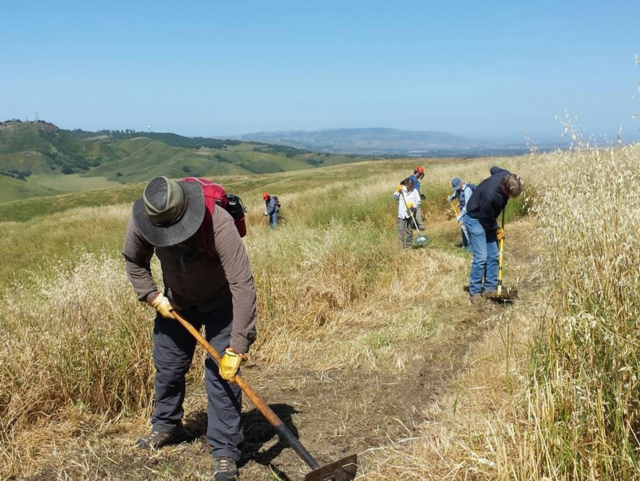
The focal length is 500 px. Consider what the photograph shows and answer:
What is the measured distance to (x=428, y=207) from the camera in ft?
52.2

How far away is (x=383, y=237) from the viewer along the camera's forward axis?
912 cm

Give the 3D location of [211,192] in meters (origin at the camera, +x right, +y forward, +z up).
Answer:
(-0.70, 3.25, 0.31)

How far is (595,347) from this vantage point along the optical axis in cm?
244

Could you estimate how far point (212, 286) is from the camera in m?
3.38

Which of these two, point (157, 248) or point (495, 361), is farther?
point (495, 361)

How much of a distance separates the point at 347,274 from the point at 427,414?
3362 millimetres

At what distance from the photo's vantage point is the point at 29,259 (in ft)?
48.3

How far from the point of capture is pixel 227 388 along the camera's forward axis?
336 centimetres

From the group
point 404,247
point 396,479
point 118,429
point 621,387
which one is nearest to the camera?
point 621,387

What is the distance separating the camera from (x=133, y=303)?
15.0 ft

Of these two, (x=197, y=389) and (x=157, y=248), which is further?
(x=197, y=389)

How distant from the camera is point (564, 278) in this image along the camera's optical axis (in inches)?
103

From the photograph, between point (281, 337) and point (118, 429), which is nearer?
point (118, 429)

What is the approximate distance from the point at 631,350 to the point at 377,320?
4.22 metres

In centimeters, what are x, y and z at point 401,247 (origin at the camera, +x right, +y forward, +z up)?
(153, 947, -13)

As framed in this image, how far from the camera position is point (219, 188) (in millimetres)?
3314

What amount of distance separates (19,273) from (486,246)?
9.09 m

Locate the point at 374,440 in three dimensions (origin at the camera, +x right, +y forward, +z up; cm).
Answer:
(41, 379, -150)

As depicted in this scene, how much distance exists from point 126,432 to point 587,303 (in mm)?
3376

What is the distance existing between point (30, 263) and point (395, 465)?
13518mm

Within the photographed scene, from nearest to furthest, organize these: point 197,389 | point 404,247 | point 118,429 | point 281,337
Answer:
point 118,429
point 197,389
point 281,337
point 404,247

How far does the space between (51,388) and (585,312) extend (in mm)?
3675
